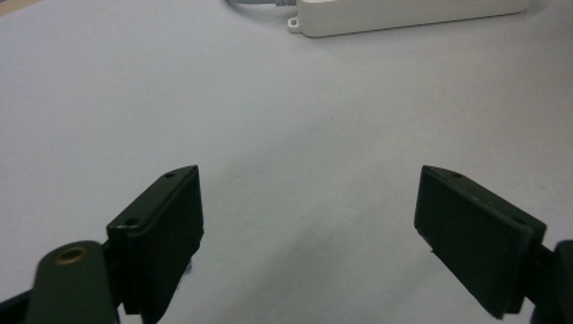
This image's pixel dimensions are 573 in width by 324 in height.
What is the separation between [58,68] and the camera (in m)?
0.234

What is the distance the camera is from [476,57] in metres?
0.192

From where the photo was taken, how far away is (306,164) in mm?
164

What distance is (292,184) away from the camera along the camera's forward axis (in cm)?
15.8

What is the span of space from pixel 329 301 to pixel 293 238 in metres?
0.032

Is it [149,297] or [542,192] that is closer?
[149,297]

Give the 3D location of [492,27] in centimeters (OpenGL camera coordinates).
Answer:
(14.7, 9.5, -20.6)

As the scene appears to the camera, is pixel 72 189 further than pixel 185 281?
Yes

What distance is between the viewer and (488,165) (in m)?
0.151

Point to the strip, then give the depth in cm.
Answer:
(406, 14), 20.5 cm

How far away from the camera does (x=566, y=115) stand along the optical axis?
0.161 meters

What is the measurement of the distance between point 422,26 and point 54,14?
1.092 ft

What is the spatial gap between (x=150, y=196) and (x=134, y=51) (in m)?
0.207

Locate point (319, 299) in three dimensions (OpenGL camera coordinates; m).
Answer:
(0.015, -0.060, -0.127)

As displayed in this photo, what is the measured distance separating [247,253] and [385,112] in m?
0.114

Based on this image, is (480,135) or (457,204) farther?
(480,135)

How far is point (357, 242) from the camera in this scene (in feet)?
0.454

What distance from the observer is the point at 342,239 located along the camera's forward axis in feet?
0.459
